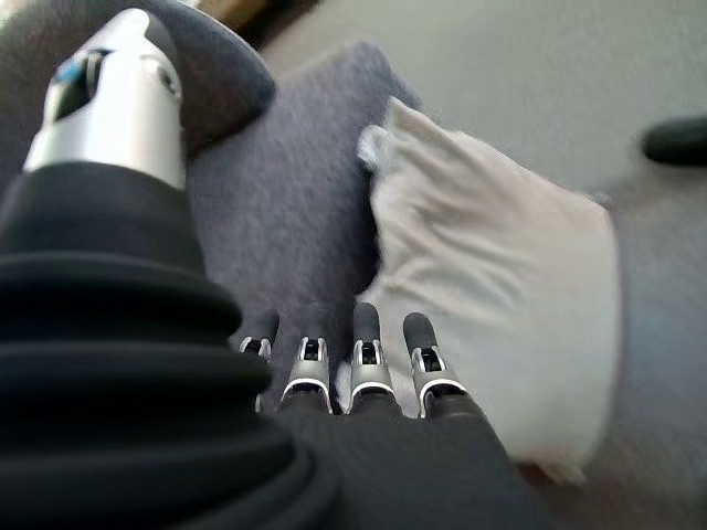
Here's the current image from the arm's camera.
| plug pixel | No plug in this image |
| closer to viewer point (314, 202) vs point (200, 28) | Point (314, 202) |
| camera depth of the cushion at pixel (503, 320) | 0.330 m |
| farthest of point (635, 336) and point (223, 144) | Point (223, 144) |
